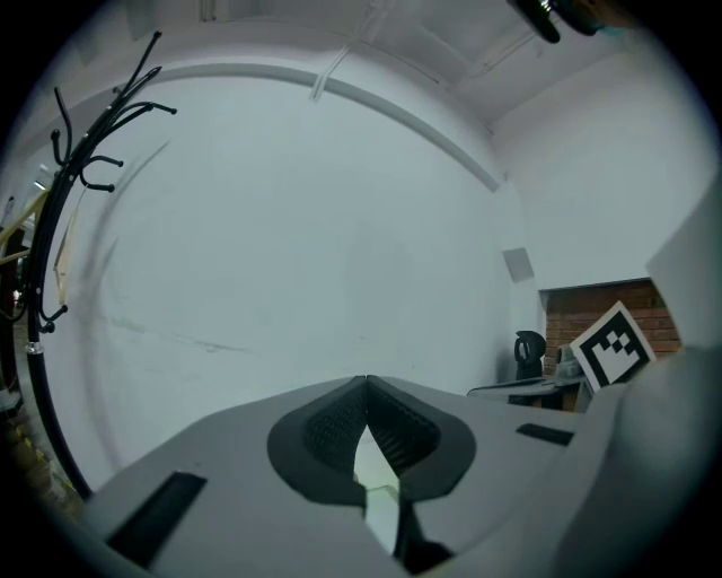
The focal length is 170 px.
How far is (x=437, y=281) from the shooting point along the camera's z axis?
61.4 cm

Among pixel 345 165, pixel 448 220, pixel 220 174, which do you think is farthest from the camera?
pixel 448 220

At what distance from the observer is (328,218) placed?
47.0 cm

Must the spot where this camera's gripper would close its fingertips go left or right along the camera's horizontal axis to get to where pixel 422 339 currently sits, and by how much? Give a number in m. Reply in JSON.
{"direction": "right", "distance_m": 0.196}

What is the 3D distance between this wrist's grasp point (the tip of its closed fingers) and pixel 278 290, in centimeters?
36.7

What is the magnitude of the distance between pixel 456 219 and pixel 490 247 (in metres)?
0.317

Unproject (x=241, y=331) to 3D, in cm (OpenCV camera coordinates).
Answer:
(-29.2, 10.0, 35.3)

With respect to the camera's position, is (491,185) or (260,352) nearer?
(260,352)

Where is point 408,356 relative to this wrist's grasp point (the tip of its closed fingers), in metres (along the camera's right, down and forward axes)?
(0.141, 0.166, 0.423)

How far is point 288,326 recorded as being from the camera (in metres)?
0.399

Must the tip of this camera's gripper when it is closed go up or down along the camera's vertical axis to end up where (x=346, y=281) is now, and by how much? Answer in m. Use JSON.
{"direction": "up", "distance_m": 0.076}

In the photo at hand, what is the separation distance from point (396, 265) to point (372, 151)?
0.471 m

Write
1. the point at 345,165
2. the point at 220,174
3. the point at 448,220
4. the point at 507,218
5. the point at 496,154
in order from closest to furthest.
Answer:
1. the point at 220,174
2. the point at 345,165
3. the point at 448,220
4. the point at 507,218
5. the point at 496,154

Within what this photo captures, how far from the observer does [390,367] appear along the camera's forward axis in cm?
50.2

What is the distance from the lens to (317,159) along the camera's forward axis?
471mm

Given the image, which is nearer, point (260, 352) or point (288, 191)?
point (260, 352)

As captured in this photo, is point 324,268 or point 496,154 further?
point 496,154

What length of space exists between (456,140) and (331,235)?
104.3 cm

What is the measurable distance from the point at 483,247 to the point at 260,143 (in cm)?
107.9

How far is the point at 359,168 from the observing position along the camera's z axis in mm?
530

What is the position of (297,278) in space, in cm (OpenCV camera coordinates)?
(-17.0, -2.9, 42.0)

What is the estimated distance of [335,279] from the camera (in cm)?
46.0

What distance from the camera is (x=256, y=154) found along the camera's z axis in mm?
394

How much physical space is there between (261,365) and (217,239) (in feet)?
1.095

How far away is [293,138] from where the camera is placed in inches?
17.48

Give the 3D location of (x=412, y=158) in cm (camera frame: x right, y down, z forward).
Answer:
(22.1, -59.8, 65.0)

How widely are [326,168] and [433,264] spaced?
0.507 m
